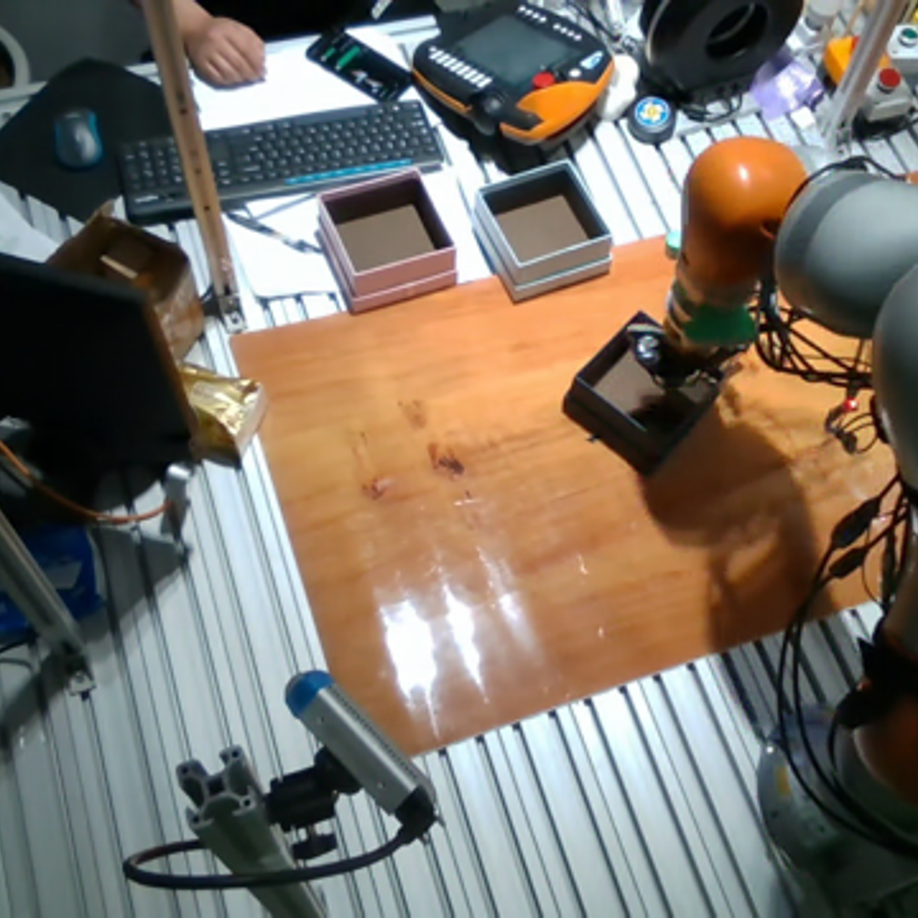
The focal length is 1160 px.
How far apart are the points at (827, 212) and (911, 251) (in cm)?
8.2
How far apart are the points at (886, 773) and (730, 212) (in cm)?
51.8
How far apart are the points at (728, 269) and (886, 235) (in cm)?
26.0
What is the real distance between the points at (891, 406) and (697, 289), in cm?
44.8
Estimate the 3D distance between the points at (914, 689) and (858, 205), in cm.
39.2
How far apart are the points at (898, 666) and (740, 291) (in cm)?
43.7
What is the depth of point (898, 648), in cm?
94.3
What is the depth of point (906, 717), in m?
0.938
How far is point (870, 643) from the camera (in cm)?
97.9
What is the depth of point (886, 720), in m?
0.951
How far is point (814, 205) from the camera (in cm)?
96.2
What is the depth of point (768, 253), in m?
1.118
